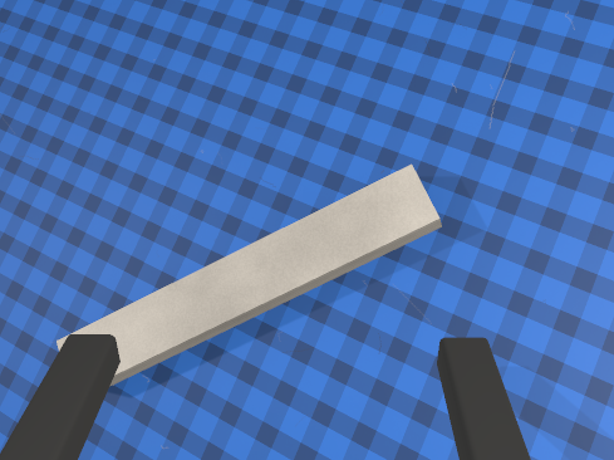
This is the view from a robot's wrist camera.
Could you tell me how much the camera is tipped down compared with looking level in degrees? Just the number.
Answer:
72
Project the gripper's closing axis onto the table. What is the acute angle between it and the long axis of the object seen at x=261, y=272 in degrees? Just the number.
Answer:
24
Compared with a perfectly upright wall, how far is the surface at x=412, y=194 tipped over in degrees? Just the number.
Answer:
90
